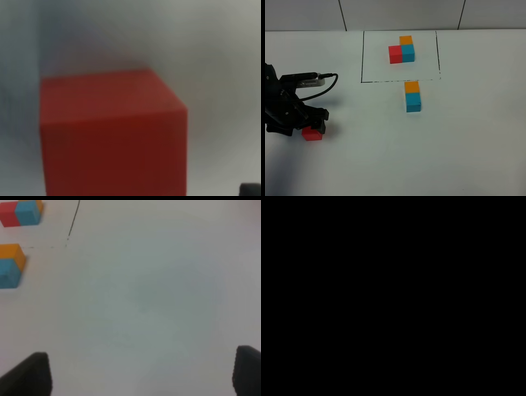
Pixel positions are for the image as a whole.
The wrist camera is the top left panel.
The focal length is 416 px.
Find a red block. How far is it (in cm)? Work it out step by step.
Location: (113, 155)
Endpoints: (43, 163), (186, 147)
Apparent size = sqrt((186 - 43)^2 + (163 - 147)^2) = 144 px
Actual size ≈ 4.0 cm
Distance from the camera = focal length * actual size / apparent size = 416 * 4.0 / 144 = 11.6 cm
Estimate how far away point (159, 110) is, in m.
0.116
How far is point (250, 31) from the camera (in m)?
0.148
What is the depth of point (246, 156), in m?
0.164
